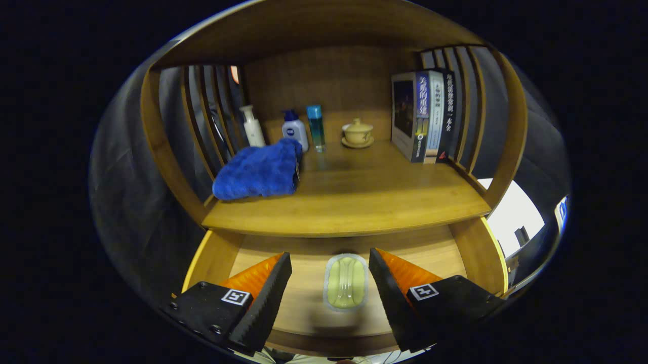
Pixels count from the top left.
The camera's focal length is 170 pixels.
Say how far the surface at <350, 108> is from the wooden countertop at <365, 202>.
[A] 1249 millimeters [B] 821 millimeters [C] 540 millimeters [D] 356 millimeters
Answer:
D
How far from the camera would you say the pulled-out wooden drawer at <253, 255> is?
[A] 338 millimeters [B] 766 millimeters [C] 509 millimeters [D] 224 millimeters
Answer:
A
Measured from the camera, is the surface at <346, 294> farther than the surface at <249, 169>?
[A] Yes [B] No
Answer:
B
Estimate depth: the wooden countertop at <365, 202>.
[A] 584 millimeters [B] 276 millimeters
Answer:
B
